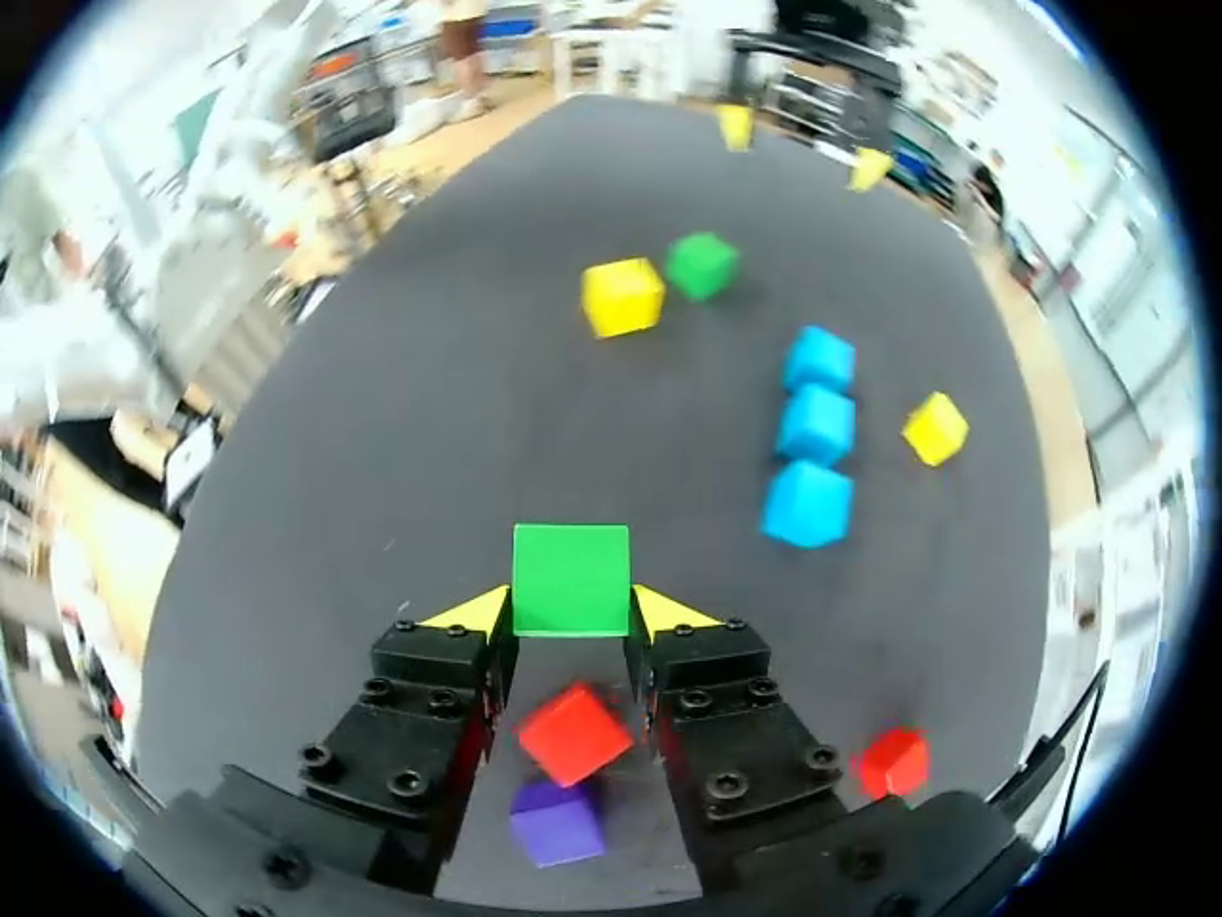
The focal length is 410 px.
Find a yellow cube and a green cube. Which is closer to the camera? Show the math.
Yellow cube: pixel (621, 291), depth ≈ 20.8 cm
Green cube: pixel (569, 568), depth ≈ 10.5 cm
Depths: 10.5 < 20.8
Answer: green cube
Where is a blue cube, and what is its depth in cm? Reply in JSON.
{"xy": [808, 507], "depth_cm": 15.7}
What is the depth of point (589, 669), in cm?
15.6
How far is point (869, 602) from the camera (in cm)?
16.4
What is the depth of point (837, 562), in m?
0.174
